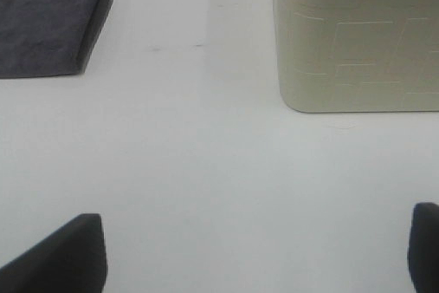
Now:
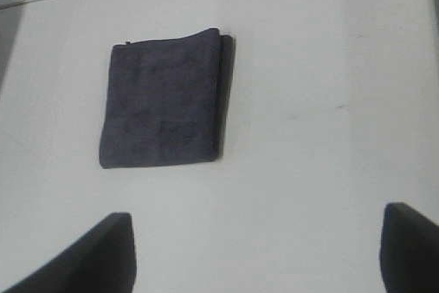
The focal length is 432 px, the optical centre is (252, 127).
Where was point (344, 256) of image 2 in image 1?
[187, 141]
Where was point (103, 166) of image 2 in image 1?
out of view
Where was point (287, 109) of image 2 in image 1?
[152, 45]
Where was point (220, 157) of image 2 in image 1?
[82, 72]
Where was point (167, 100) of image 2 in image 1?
[36, 24]
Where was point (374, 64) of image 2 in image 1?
[228, 23]
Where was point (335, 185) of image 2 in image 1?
[186, 95]
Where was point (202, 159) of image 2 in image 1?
[63, 70]
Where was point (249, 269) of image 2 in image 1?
[94, 153]
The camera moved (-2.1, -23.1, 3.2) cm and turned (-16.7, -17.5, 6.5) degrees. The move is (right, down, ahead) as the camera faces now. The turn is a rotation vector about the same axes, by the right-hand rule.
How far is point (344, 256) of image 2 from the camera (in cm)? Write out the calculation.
Match in image 1: (187, 141)
Lens distortion: small
Corrected for the turn = (187, 141) rotated by (16.7, 17.5, -6.5) degrees = (315, 12)
Disparity in y = 12 − 256 = -244 px
Pixels from centre = 12 − 127 = -115 px
Depth = (focal length × move down − pixels from centre × move ahead) ÷ disparity = (432 × (-23.1) − (-115) × 3.2) ÷ (-244) = (-9979.2 − (-368)) ÷ (-244) = -9611.2 ÷ (-244) = 39.4 cm
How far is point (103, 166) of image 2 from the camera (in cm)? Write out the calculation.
Match in image 1: out of view, so can't triangulate
Estimated depth ≈ 51.4 cm
